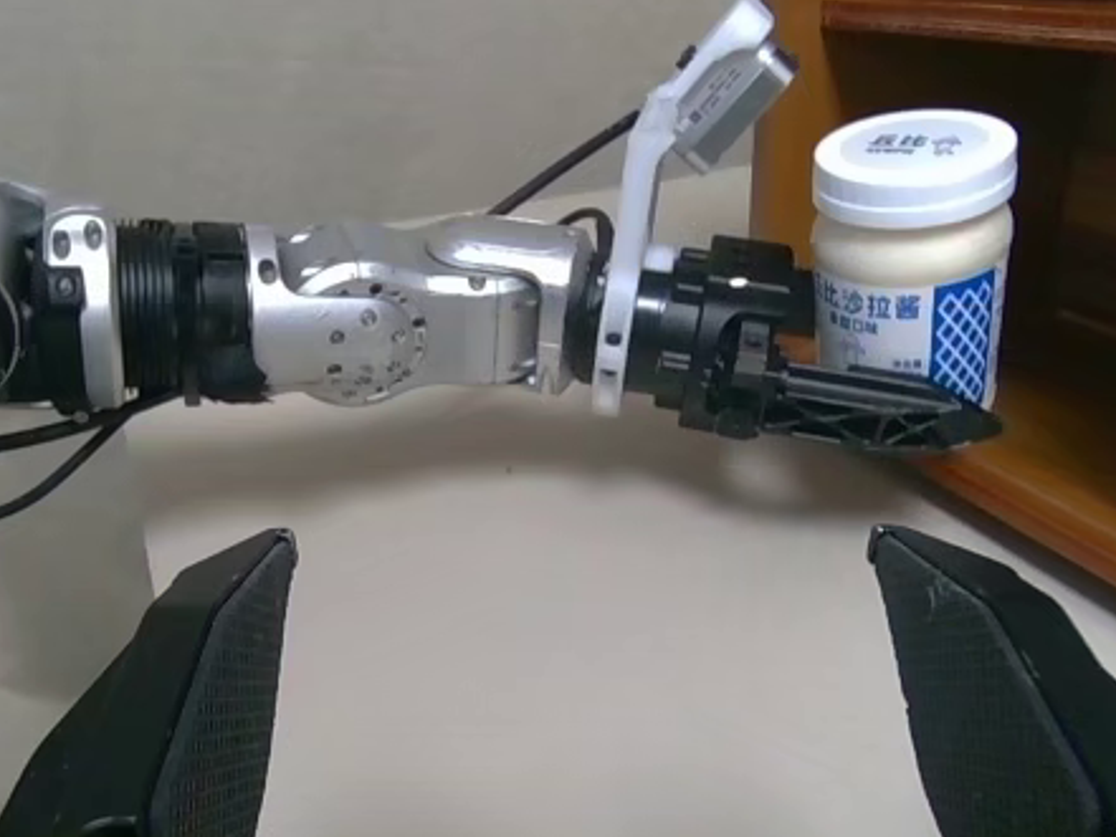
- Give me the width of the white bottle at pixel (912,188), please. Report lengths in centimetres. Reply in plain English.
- To fit around the white bottle at pixel (912,188), the fingers should spread 5.5 cm.
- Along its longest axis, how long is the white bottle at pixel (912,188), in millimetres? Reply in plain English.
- The longest side of the white bottle at pixel (912,188) is approximately 82 mm.
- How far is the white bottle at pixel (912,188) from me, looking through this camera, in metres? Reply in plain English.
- The white bottle at pixel (912,188) appears at a camera distance of 0.277 m.
